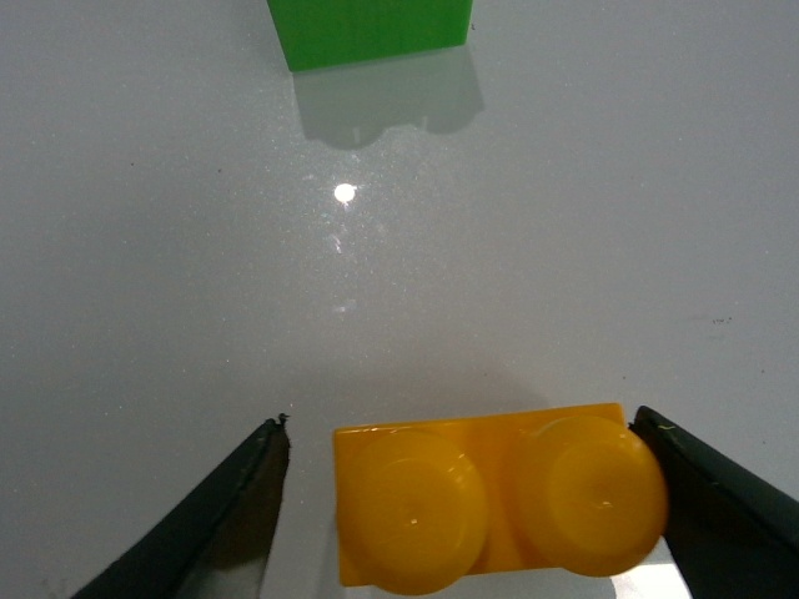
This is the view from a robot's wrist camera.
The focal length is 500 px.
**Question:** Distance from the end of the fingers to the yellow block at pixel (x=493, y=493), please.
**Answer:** 1.8 cm.

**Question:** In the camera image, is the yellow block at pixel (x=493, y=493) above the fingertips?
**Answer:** No.

